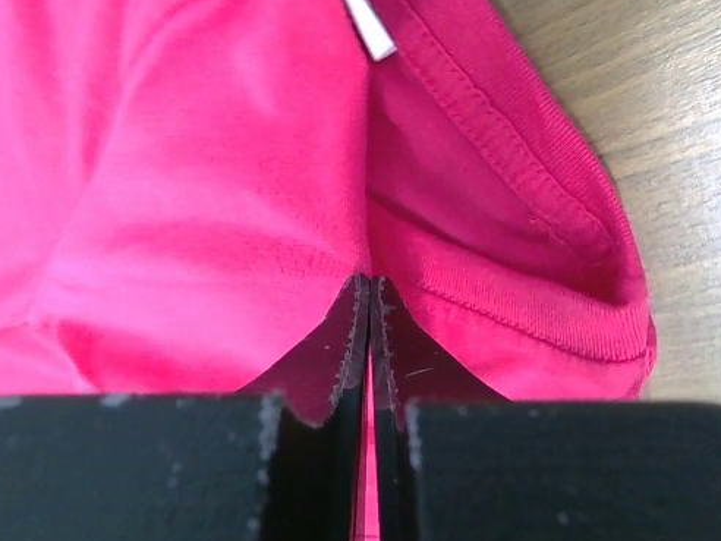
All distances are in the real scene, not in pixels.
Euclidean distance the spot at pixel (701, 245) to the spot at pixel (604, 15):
6.3 cm
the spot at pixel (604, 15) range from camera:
12.6 cm
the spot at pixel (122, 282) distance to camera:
19.3 cm
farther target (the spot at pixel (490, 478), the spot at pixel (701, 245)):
The spot at pixel (701, 245)
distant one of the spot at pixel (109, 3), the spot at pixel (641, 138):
The spot at pixel (109, 3)
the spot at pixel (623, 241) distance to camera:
13.6 cm
